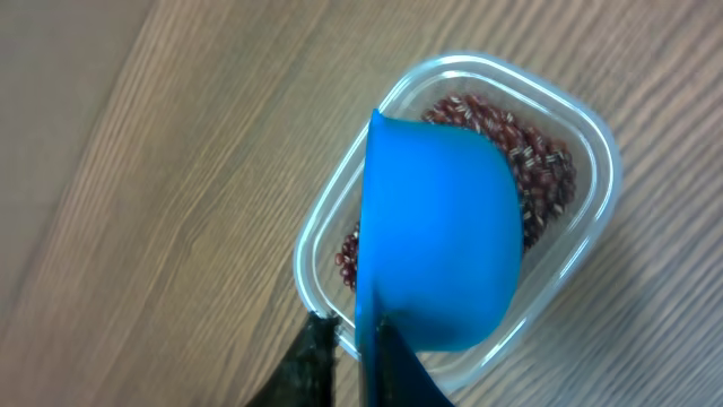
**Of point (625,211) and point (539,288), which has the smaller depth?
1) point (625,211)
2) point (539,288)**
2

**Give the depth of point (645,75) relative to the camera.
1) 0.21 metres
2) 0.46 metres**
1

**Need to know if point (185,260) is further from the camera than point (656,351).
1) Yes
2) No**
1

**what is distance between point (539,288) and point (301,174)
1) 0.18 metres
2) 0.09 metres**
1

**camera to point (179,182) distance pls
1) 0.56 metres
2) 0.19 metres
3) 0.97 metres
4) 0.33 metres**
4

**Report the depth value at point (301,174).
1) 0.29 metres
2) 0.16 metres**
1

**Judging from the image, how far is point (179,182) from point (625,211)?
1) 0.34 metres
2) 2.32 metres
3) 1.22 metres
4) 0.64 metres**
1

